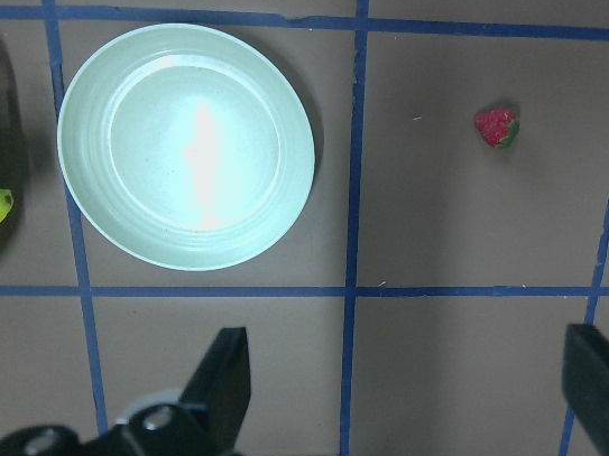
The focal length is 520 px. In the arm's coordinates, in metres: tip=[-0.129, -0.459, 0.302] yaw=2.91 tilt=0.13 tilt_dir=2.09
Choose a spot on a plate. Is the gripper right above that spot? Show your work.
Plate: pixel (185, 146)
Spot straight below the gripper: (356, 149)
Error right in the image ≈ -0.140 m
Error up in the image ≈ 0.008 m
Image right, in the arm's axes = (cos(yaw), sin(yaw)) = (cos(2.91), sin(2.91)) = (-0.973, 0.230)
Image up, in the arm's axes = (-sin(yaw), cos(yaw)) = (-0.230, -0.973)
Move = error right * image right + error up * image up = -0.140 * (-0.973, 0.230) + 0.008 * (-0.230, -0.973) = (0.134, -0.040) m
Goal = tip + move = (-0.129, -0.459) + (0.134, -0.040) = (0.005, -0.499) m
Length of the move = sqrt(0.134^2 + (-0.040)^2) = 0.140 m
Lined up (within 0.02 m)? 0.140 >= 0.02, so no
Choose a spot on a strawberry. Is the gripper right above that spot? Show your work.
Strawberry: pixel (497, 126)
Spot straight below the gripper: (356, 149)
Error right in the image ≈ 0.114 m
Error up in the image ≈ 0.021 m
Image right, in the arm's axes = (cos(yaw), sin(yaw)) = (cos(2.91), sin(2.91)) = (-0.973, 0.230)
Image up, in the arm's axes = (-sin(yaw), cos(yaw)) = (-0.230, -0.973)
Move = error right * image right + error up * image up = 0.114 * (-0.973, 0.230) + 0.021 * (-0.230, -0.973) = (-0.116, 0.006) m
Goal = tip + move = (-0.129, -0.459) + (-0.116, 0.006) = (-0.245, -0.453) m
Length of the move = sqrt((-0.116)^2 + 0.006^2) = 0.116 m
Lined up (within 0.02 m)? 0.116 >= 0.02, so no
